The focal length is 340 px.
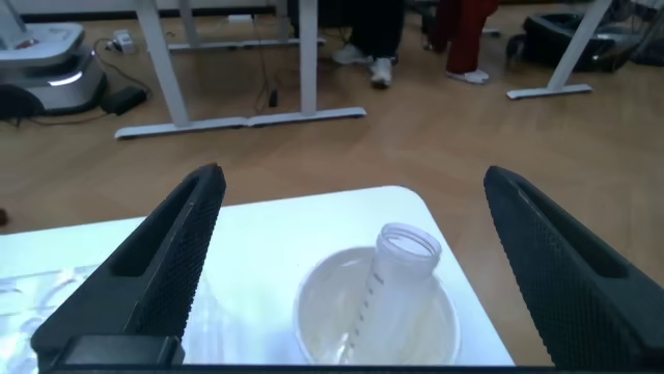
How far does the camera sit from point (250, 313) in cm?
24.8

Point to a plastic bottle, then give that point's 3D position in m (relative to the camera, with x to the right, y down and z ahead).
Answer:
(376, 311), at (0.024, 0.061, 0.171)

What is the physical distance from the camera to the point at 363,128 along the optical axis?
166.0 centimetres

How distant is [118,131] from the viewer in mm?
1532

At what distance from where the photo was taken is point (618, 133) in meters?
1.712

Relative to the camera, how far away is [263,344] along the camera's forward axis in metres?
0.233

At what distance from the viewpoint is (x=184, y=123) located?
1.552 metres

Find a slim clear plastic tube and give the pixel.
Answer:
[389, 286]

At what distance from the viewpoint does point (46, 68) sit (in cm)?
154.6

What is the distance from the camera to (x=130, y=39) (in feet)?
7.144

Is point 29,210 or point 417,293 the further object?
point 29,210

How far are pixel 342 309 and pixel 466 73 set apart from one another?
86.49 inches

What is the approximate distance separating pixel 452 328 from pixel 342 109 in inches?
64.77

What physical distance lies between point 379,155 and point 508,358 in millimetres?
1319

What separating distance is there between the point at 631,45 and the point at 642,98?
0.395m

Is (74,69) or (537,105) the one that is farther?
(537,105)

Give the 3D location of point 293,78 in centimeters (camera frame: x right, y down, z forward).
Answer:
(-21.7, -67.1, 201.6)

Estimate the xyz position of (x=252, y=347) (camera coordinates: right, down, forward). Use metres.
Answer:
(-0.053, 0.108, 0.231)

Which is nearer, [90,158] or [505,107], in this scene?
[90,158]
